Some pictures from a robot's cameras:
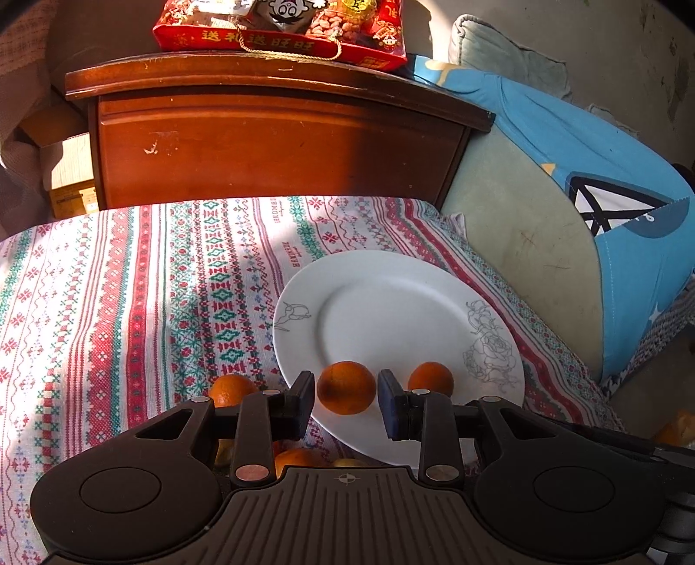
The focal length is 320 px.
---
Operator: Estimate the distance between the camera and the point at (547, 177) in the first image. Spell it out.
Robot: twenty-nine centimetres
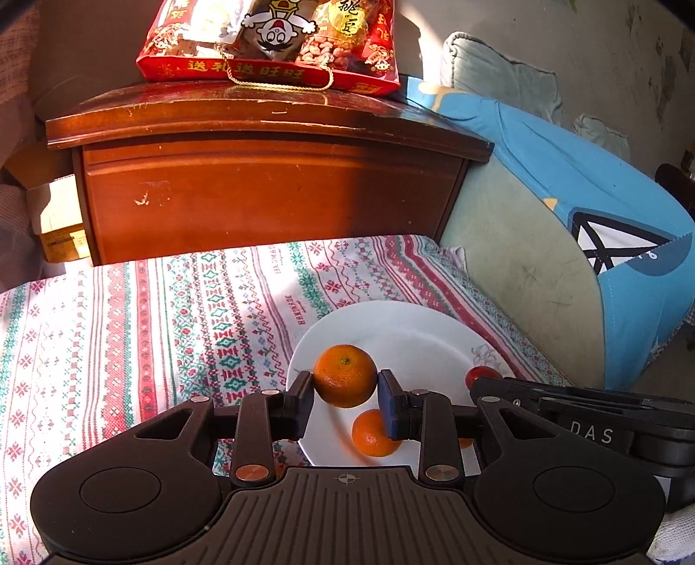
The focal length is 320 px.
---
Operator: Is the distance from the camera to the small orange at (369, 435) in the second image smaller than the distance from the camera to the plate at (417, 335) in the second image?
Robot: yep
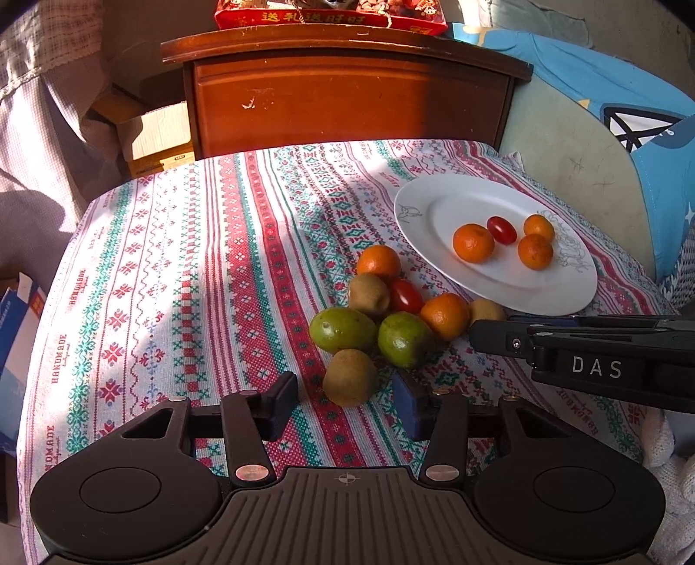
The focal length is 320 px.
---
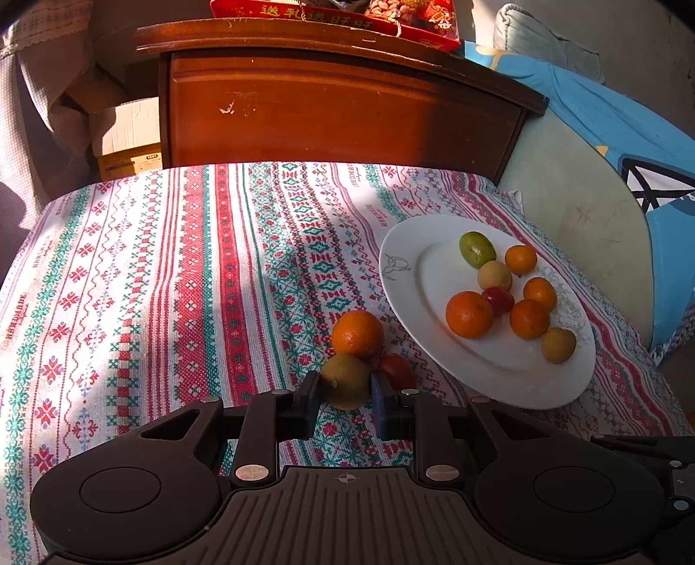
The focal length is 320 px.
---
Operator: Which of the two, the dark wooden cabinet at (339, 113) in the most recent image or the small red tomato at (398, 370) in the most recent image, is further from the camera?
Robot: the dark wooden cabinet
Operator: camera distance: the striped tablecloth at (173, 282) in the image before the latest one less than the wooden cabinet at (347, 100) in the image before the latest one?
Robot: yep
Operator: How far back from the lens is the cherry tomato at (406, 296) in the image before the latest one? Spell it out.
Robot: twenty centimetres
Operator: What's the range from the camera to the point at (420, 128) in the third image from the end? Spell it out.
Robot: thirty centimetres
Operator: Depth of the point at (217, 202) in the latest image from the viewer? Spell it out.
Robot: twenty-six centimetres
